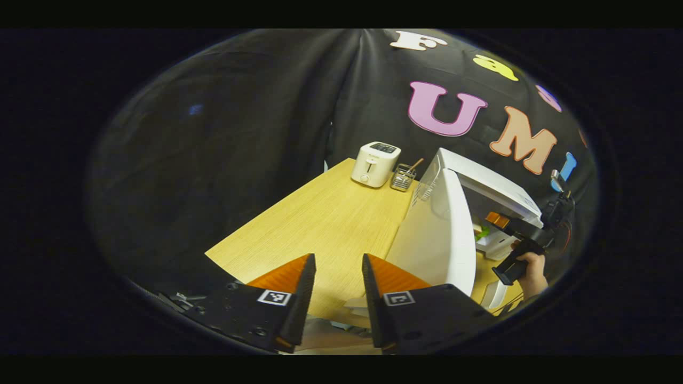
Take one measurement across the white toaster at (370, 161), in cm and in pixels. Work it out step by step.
Actual size ≈ 13.0 cm
Edge pixels: (357, 156), (392, 170)
Size in the image = √((392 - 357)² + (170 - 156)²) = 38 px
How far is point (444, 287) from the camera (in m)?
0.070
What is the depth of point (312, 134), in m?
0.667
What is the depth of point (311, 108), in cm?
57.2
